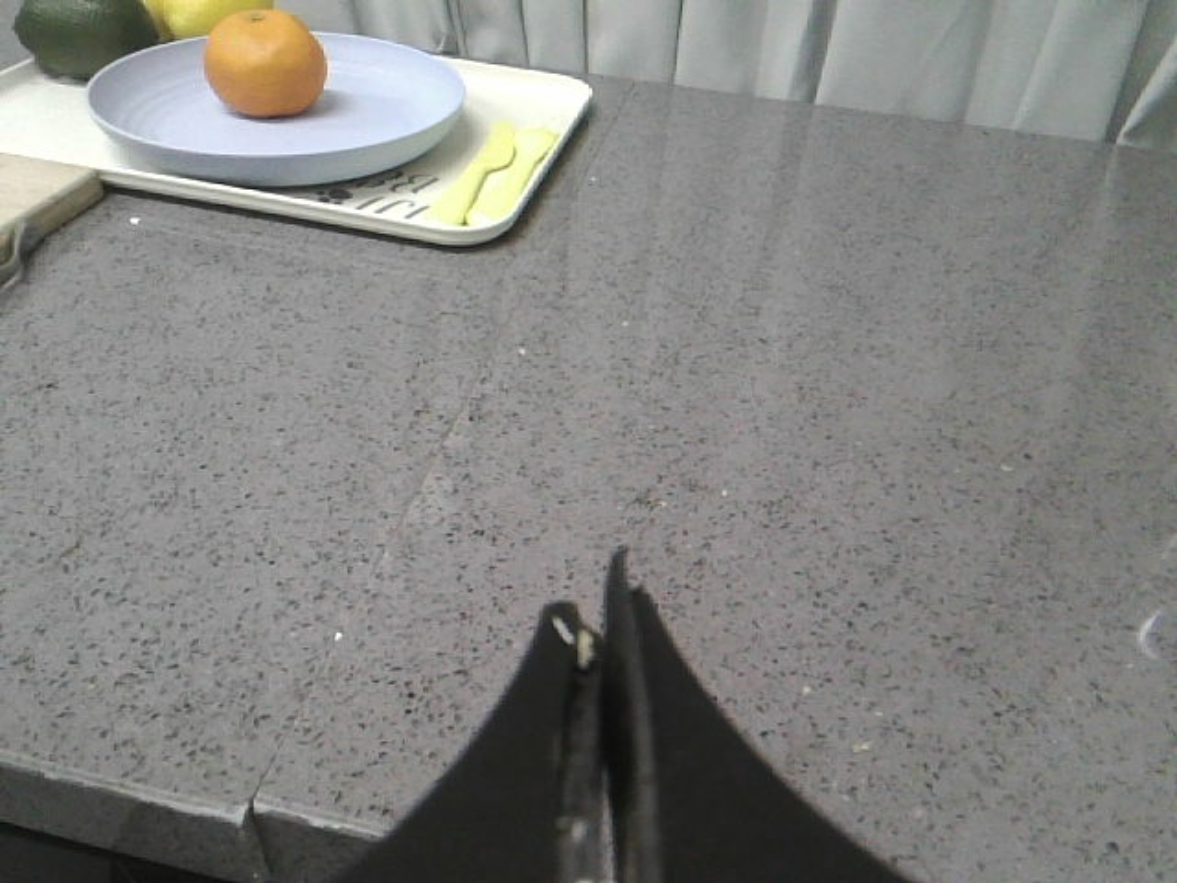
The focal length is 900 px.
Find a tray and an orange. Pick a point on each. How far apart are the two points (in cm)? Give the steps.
Tray: pixel (46, 124), depth ~ 57.5 cm
Orange: pixel (263, 59), depth ~ 55.5 cm
Gap in the image plane ~ 14.7 cm
Depth gap = 57.5 - 55.5 = 2.0 cm
Straight-line distance = sqrt(gap in the image plane**2 + depth gap**2) = sqrt(14.7**2 + 2.0**2) = 14.8 cm
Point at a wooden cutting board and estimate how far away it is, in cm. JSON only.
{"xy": [43, 194], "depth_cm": 46.9}
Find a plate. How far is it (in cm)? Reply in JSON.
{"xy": [390, 102], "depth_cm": 64.5}
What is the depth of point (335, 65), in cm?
66.9
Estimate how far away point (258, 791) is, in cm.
24.5
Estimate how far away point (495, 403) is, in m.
0.383
